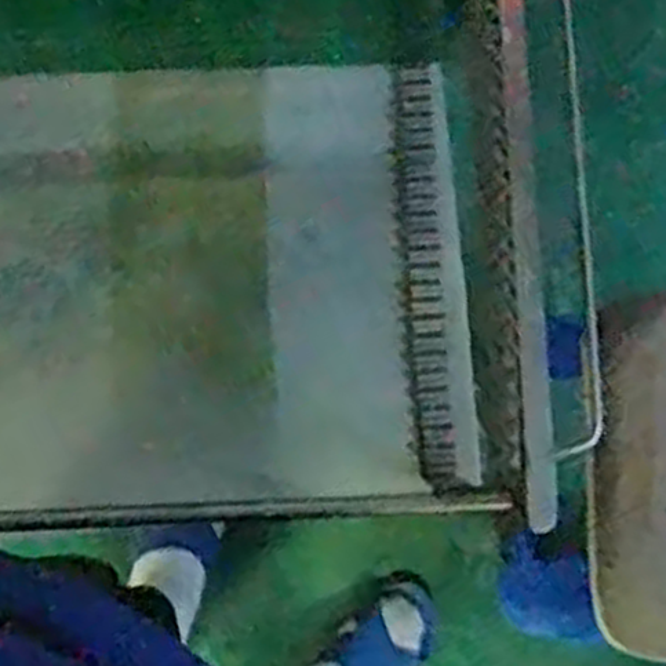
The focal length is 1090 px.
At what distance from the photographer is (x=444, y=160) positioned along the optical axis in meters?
0.863

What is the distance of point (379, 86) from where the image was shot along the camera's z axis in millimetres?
873

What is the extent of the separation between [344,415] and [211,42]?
31.7 centimetres

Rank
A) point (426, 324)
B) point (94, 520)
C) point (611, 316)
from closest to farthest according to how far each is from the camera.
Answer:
point (94, 520), point (426, 324), point (611, 316)

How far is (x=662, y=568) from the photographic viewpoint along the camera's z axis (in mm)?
899

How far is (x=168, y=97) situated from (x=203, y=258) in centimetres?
13.7

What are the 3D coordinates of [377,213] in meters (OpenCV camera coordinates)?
(0.036, -0.097, 0.870)

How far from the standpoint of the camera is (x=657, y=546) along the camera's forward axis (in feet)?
2.960

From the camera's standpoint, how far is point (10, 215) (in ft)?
2.940

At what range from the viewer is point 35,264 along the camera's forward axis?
89.1 centimetres

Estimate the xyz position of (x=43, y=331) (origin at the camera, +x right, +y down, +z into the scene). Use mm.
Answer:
(-233, -2, 880)

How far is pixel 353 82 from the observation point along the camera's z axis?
876 millimetres

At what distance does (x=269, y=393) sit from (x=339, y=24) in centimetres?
29.9

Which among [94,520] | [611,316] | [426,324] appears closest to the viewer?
[94,520]

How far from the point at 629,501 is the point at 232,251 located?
39.1 cm

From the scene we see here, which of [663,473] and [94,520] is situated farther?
[663,473]

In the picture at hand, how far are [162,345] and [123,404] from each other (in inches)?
2.16

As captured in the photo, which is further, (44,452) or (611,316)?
(611,316)

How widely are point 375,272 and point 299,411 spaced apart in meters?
0.125

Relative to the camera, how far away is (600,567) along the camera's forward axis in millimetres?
912

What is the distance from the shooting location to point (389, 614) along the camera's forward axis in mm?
1315

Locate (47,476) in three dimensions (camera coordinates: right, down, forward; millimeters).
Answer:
(-219, 110, 849)

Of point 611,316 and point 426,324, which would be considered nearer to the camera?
point 426,324
